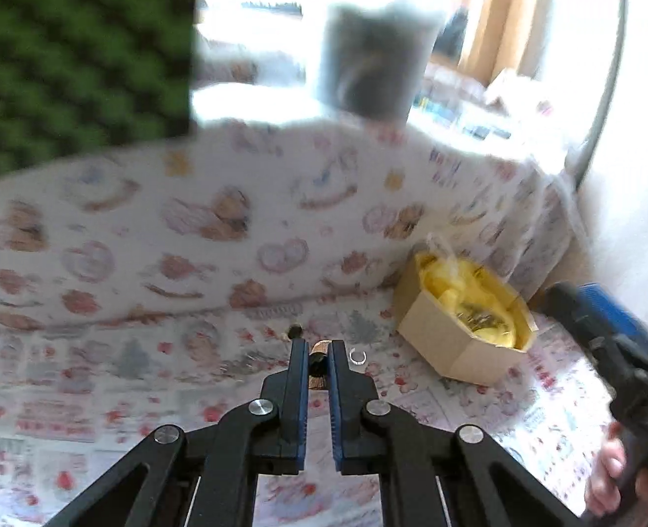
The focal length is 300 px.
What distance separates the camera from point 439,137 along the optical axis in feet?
0.64

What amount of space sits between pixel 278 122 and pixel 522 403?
275 mm

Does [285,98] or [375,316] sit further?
[375,316]

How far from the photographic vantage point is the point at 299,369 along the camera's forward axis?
97 millimetres

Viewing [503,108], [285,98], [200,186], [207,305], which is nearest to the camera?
[200,186]

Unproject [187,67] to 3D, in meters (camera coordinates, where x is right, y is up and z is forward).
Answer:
(-0.053, 0.078, 0.093)

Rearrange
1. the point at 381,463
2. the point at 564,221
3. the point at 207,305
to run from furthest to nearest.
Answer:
1. the point at 564,221
2. the point at 207,305
3. the point at 381,463

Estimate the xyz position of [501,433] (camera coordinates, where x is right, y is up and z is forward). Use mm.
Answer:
(132, -123, 169)

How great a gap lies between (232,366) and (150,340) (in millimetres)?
65

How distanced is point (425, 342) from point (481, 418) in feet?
0.25

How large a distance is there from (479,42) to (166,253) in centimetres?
44.1

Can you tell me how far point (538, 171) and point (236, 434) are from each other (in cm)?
31.7

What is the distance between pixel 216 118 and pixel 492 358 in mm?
227

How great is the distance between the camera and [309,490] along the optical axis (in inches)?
5.32

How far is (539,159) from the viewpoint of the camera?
0.26m

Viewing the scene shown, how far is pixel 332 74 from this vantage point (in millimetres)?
164

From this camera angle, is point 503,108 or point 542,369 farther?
point 503,108

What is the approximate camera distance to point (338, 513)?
0.13 m

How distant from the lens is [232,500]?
45 mm

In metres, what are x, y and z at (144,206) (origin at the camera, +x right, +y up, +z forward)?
(-0.100, 0.032, 0.147)

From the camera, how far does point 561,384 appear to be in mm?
225

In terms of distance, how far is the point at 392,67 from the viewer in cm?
16.0

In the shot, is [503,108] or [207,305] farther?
[503,108]
